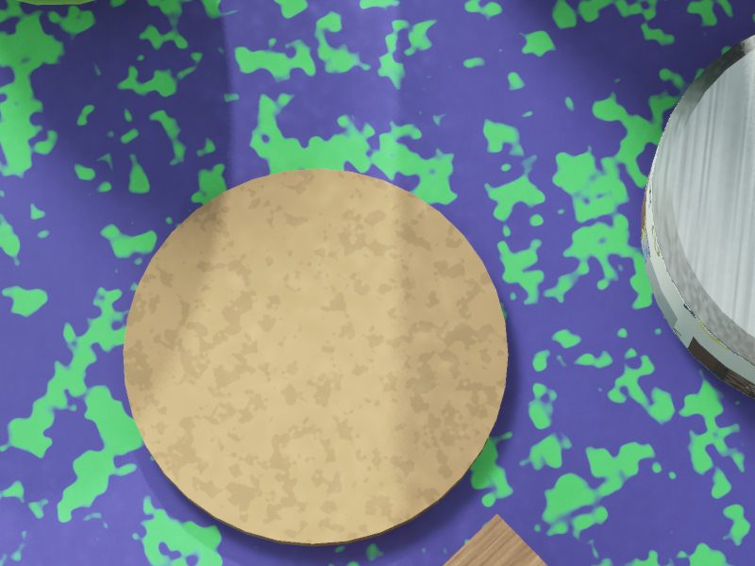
[INFO] the coaster at (315, 357) distance from viewpoint: 61cm
[INFO] the spot at pixel (153, 304) distance from lens: 61cm
[INFO] the spot at pixel (411, 422) depth estimate: 61cm
[INFO] the spot at pixel (301, 317) camera depth: 61cm
[INFO] camera depth of the spot at pixel (603, 536): 60cm
[INFO] measured depth of the spot at pixel (463, 415): 61cm
[INFO] sensor-to-spot at pixel (623, 523) distance: 60cm
